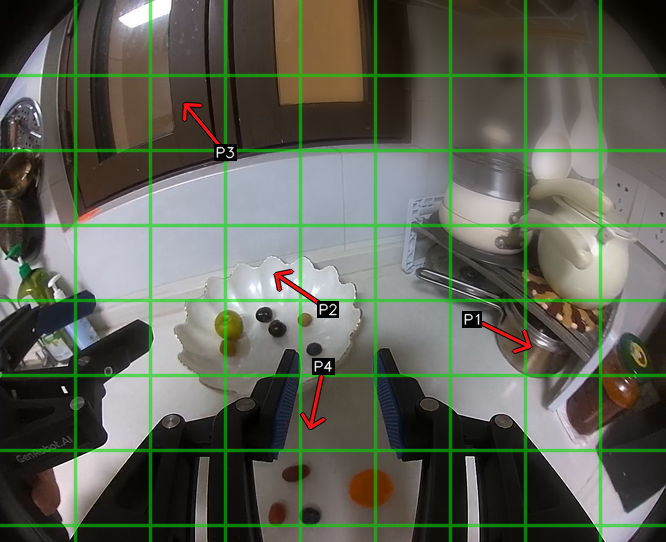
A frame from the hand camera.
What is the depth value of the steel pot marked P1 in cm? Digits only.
28.6
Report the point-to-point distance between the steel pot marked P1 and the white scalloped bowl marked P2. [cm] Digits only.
44.4
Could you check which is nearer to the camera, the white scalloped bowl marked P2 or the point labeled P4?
point labeled P4
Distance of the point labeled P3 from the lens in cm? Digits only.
31.9
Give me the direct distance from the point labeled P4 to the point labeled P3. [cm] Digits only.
56.3
